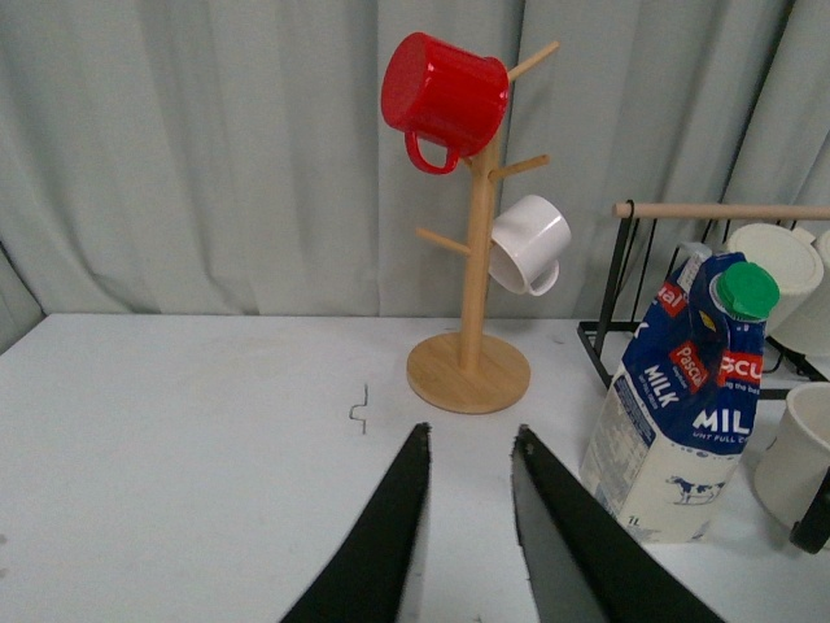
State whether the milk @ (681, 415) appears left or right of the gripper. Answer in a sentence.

To grasp the milk @ (681, 415), the jaws have to slide right.

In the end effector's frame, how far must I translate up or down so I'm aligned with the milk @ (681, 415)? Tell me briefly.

Shift 12.8 centimetres down.

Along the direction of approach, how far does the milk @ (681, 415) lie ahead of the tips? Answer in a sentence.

Measured along the approach axis, the fingertips are short of the milk @ (681, 415) by 15.2 centimetres.

